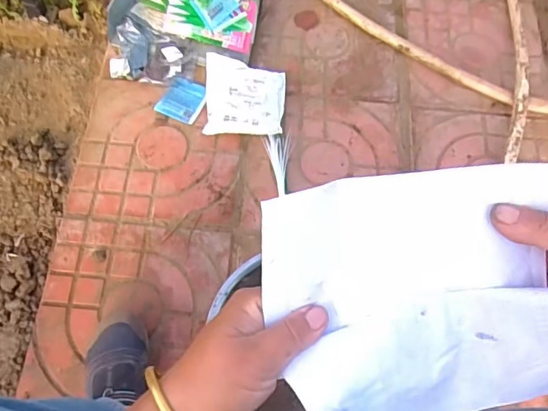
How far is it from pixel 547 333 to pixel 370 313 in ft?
0.370

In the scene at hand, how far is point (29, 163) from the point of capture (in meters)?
0.851

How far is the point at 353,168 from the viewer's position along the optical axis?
880 mm

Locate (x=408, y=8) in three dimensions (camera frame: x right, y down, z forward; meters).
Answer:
(0.291, -0.425, 1.031)

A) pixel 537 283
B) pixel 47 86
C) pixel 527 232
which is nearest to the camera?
pixel 527 232

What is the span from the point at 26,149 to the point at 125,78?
228 millimetres

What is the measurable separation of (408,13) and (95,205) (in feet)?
2.467

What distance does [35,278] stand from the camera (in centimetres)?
77.7

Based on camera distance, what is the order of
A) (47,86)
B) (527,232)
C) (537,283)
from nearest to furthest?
(527,232) < (537,283) < (47,86)

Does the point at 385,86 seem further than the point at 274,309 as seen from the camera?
Yes

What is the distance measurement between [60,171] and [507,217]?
2.512ft

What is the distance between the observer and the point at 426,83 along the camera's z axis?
37.46 inches

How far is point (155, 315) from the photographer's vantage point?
0.766m

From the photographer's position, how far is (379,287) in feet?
1.062

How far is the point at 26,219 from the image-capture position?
2.664 ft

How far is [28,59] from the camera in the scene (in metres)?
0.976

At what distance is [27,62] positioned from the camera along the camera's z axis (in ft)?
3.187

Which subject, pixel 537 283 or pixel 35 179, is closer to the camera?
pixel 537 283

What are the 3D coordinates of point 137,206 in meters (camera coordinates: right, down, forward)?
(-0.237, 0.002, 0.830)

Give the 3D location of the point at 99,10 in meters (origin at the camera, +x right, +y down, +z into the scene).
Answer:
(-0.377, -0.420, 1.029)

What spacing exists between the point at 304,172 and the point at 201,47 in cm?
34.1

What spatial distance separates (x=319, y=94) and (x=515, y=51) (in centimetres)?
40.5

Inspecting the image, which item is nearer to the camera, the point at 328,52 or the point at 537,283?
the point at 537,283
